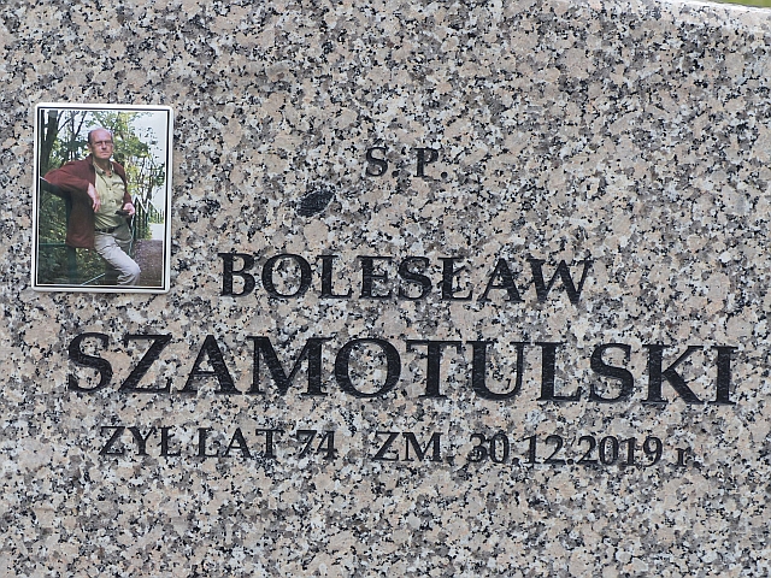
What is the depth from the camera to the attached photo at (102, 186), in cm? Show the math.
Edges: (101, 104), (101, 291)
Physical size across the line of sight ≈ 14.6 cm
Apparent size = 291 - 104 = 187 px
Focal length ≈ 4790 px
Depth = focal length * physical size / apparent size = 4790 * 14.6 / 187 = 374.0 cm
